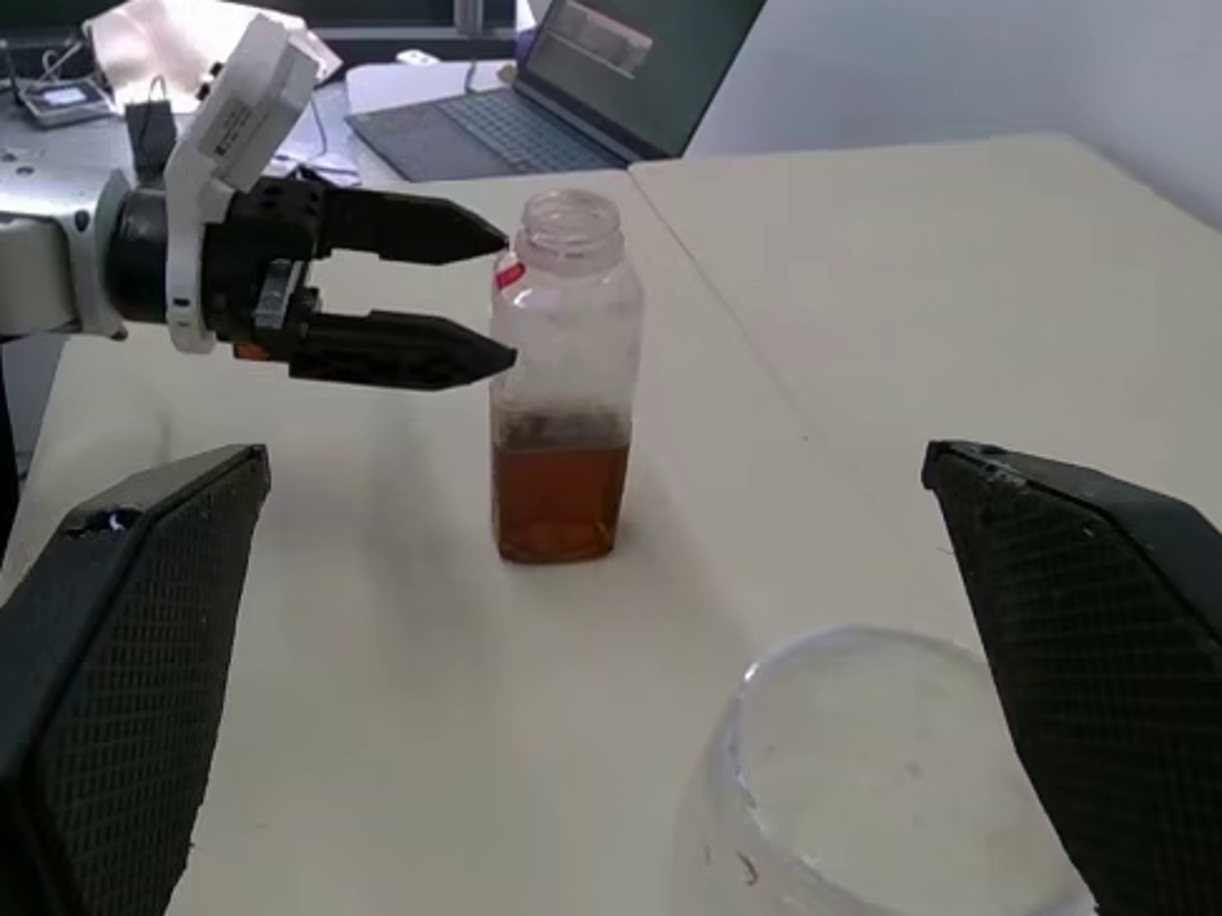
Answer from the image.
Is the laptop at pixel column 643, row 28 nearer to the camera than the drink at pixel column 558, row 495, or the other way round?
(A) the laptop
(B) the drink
(B)
